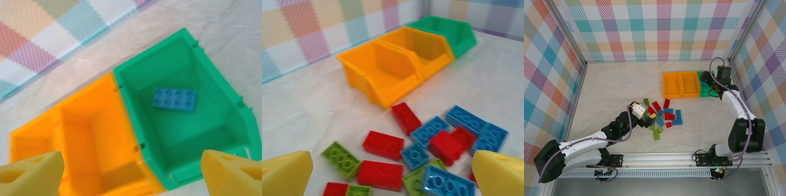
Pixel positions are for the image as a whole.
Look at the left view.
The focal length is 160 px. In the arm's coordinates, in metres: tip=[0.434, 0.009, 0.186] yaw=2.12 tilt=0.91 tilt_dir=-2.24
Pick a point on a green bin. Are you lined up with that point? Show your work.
Green bin: pixel (221, 134)
Spot straight below the gripper: (178, 160)
Gap right in the image ≈ 0.064 m
Gap up in the image ≈ 0.034 m
Image right, in the arm's axes = (cos(yaw), sin(yaw)) = (cos(2.12), sin(2.12)) = (-0.522, 0.853)
Image up, in the arm's axes = (-sin(yaw), cos(yaw)) = (-0.853, -0.522)
Move = gap right · image right + gap up · image up = 0.064 · (-0.522, 0.853) + 0.034 · (-0.853, -0.522) = (-0.062, 0.037) m
Target = tip + move = (0.434, 0.009) + (-0.062, 0.037) = (0.372, 0.046) m
Length of the move = √((-0.062)² + 0.037²) = 0.072 m
Lined up (within 0.02 m)? 0.072 ≥ 0.02, so no
